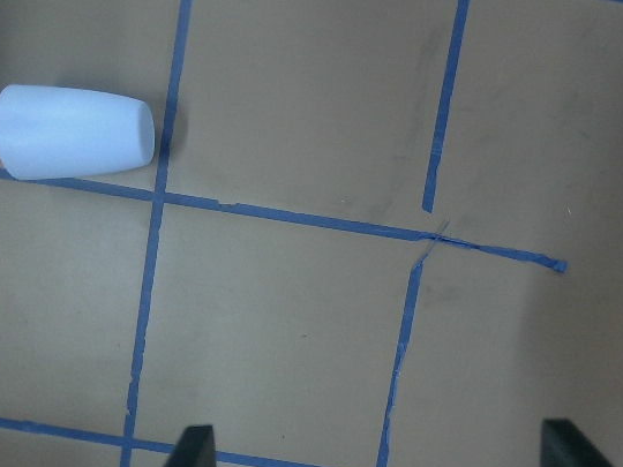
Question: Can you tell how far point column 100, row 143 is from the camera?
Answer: ~43.7 centimeters

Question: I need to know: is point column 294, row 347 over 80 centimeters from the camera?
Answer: no

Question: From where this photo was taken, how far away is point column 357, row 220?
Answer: ~49.1 centimeters

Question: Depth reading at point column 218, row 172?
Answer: ~49.5 centimeters

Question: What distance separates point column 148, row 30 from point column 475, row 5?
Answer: ~29.3 centimeters

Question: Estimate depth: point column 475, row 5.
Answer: ~47.3 centimeters

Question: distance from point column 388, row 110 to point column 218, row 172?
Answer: ~16.4 centimeters

